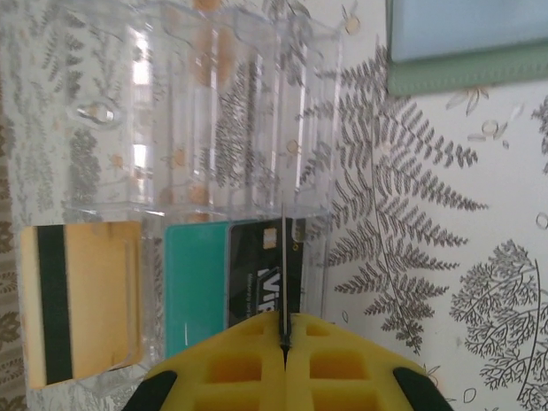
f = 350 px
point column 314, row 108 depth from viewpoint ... 199 mm
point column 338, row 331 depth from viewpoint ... 79 mm
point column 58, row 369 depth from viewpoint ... 182 mm
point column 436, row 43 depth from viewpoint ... 155 mm
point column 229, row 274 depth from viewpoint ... 179 mm
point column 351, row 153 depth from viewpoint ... 189 mm
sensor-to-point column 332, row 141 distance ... 194 mm
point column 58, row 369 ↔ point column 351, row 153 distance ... 195 mm
